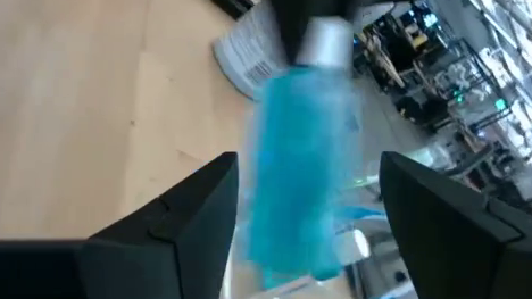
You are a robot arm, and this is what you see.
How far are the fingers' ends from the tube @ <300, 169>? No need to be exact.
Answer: Estimated at 2 centimetres.
